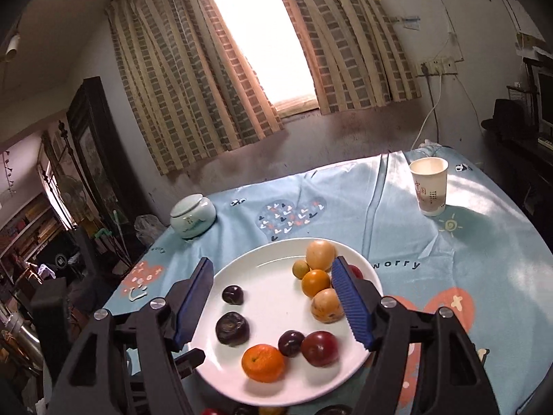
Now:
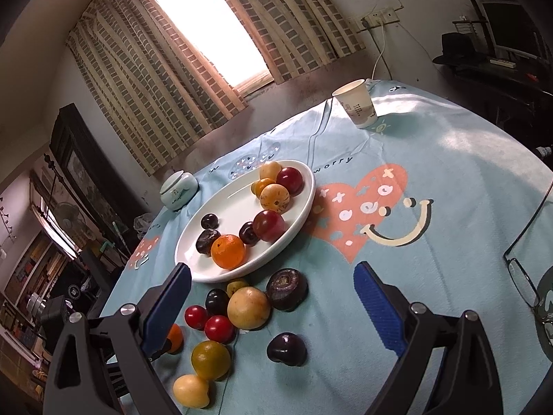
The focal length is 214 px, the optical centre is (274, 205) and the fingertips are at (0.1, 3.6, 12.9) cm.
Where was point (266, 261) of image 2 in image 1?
[313, 398]
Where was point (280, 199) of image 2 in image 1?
[336, 312]
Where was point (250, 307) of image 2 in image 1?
out of view
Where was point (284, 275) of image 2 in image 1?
out of view
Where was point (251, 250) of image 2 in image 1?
[291, 363]
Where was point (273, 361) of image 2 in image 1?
out of view
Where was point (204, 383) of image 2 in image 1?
out of view
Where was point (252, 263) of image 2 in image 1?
[296, 400]
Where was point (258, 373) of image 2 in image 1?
out of view
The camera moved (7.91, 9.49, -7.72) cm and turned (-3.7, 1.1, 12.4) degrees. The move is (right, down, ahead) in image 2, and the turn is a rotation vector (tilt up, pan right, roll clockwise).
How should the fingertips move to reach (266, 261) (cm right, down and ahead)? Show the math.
In image 1: (313, 398)
Lens distortion: too large to triangulate
Estimated depth ≈ 23.0 cm
Right of the camera = (x - centre x) · depth / focal length = (266 - 274) · 23.0 / 214 = -0.9 cm
Down from the camera = (y - centre y) · depth / focal length = (261 - 205) · 23.0 / 214 = 6.0 cm
Offset = (right, down, depth) - fingertips = (-0.9, 6.0, 23.0) - (0.1, 3.6, 12.9) = (-1.0, 2.4, 10.1) cm
If I closed now, would that point be between the fingertips? no
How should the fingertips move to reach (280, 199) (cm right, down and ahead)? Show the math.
In image 1: (336, 312)
Lens distortion: too large to triangulate
Estimated depth ≈ 29.3 cm
Right of the camera = (x - centre x) · depth / focal length = (280 - 274) · 29.3 / 214 = 0.8 cm
Down from the camera = (y - centre y) · depth / focal length = (199 - 205) · 29.3 / 214 = -0.8 cm
Offset = (right, down, depth) - fingertips = (0.8, -0.8, 29.3) - (0.1, 3.6, 12.9) = (0.7, -4.4, 16.4) cm
If I closed now, would that point be between the fingertips? no
